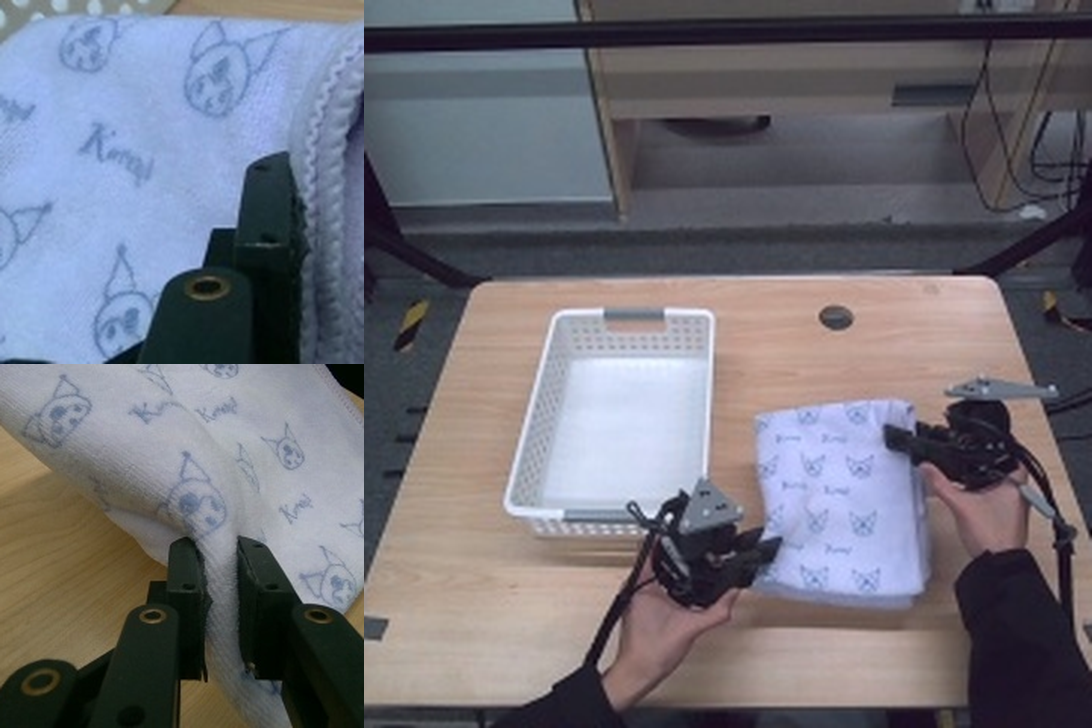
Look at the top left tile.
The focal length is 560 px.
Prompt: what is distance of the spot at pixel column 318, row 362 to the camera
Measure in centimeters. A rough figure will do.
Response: 9 centimeters.

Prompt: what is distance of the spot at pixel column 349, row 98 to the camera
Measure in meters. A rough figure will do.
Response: 0.08 meters.

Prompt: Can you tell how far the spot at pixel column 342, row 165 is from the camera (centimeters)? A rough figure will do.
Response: 9 centimeters.

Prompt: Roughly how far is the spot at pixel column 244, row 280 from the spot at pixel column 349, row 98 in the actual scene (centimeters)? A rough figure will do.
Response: 3 centimeters.

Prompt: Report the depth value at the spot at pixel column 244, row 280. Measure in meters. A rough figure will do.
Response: 0.07 meters.

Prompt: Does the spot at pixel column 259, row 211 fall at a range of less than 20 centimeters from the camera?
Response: Yep.

